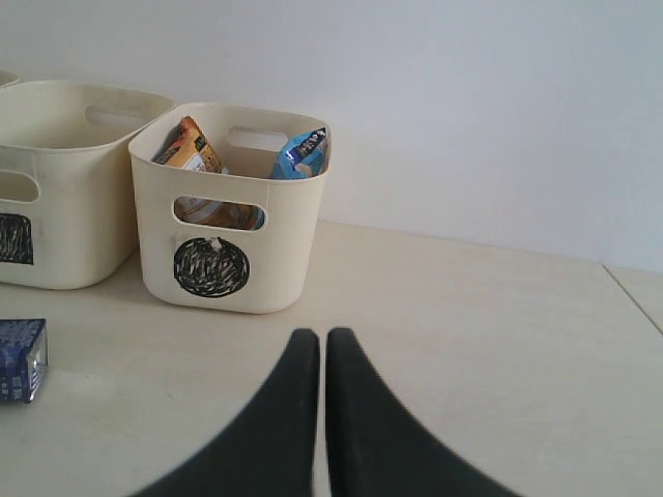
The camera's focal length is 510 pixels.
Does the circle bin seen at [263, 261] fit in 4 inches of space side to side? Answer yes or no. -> no
